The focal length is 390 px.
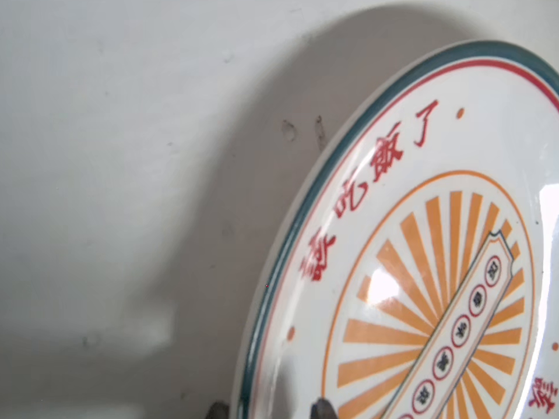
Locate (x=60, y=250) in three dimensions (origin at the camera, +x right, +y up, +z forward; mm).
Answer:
(-42, -7, 75)

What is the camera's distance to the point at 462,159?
132 millimetres

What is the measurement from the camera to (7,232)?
70 millimetres

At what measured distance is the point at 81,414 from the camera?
0.274 ft

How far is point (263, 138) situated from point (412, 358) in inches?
3.52

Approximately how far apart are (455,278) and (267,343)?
0.262 ft

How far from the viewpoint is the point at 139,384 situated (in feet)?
0.29

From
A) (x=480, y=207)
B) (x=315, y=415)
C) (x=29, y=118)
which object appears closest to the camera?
(x=29, y=118)

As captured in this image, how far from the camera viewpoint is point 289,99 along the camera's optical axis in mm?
96

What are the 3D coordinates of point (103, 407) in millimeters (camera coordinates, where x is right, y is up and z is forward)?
(-38, -40, 86)

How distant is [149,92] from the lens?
78 mm

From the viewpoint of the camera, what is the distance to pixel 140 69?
0.08m

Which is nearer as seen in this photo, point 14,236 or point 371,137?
point 14,236

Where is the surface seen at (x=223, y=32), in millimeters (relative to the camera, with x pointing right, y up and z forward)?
(-12, 36, 84)

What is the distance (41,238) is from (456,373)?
5.60 inches

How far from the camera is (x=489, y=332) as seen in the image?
6.16 inches

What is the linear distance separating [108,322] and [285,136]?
0.06 meters

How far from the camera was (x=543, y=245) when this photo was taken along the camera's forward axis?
16.7 centimetres

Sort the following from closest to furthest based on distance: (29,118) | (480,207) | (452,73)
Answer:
(29,118) → (452,73) → (480,207)

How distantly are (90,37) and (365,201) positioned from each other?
7.9 cm

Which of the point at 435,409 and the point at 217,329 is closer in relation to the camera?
the point at 217,329

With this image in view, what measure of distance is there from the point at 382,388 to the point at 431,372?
0.02 meters

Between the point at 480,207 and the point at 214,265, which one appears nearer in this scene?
the point at 214,265
